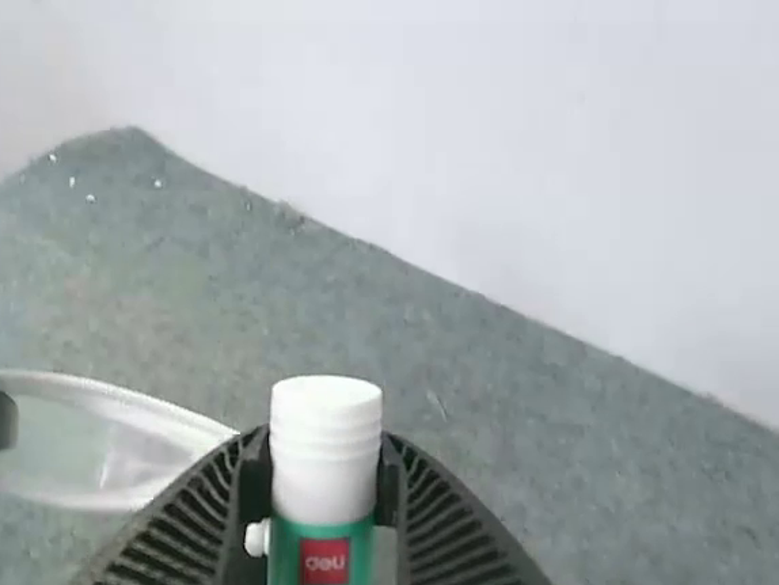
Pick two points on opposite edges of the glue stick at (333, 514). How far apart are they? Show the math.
Physical size ~ 1.9 cm
Edges: (272, 513), (371, 515)
Size in the image = sqrt((371 - 272)**2 + (515 - 513)**2) = 99 px
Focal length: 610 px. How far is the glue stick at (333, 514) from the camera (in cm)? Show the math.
Depth = focal length * physical size / size in the image = 610 * 1.9 / 99 = 11.7 cm
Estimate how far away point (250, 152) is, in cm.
60.6
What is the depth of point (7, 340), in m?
0.486
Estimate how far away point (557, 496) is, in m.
0.401
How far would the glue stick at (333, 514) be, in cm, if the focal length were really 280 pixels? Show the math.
Depth = focal length * physical size / size in the image = 280 * 1.9 / 99 = 5.4 cm
